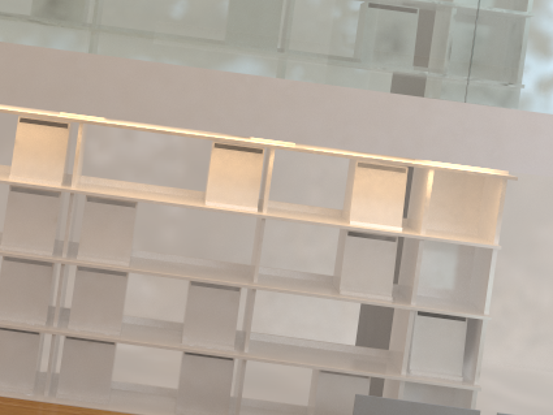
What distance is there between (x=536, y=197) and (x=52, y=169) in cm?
541

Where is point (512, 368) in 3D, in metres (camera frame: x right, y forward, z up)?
(1.91, 9.78, -1.30)

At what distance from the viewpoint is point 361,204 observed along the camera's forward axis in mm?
5474

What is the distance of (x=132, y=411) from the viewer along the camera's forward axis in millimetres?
5394

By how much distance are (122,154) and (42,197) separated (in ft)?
13.4

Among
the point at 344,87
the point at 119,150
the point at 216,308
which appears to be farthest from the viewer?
the point at 119,150

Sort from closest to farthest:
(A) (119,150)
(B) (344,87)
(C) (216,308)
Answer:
(B) (344,87), (C) (216,308), (A) (119,150)

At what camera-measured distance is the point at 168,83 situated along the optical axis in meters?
4.08

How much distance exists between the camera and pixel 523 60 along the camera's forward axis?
4.28 m

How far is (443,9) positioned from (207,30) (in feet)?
2.83

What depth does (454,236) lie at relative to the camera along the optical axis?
5.58 m

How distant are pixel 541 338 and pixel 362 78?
6.12 metres

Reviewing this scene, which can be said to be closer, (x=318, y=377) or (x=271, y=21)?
(x=271, y=21)

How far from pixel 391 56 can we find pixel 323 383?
75.6 inches

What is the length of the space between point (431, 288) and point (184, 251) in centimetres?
405

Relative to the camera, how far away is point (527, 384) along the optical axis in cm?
929

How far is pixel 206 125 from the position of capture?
4107 millimetres

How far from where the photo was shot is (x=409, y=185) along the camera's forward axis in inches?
262

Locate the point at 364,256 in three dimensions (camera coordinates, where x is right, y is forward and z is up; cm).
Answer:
(41, 551, -23)

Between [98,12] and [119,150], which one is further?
[119,150]

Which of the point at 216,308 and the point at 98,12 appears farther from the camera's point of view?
the point at 216,308

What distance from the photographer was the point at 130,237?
17.7ft

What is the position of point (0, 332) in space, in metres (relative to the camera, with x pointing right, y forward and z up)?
(-1.30, 5.42, -0.59)
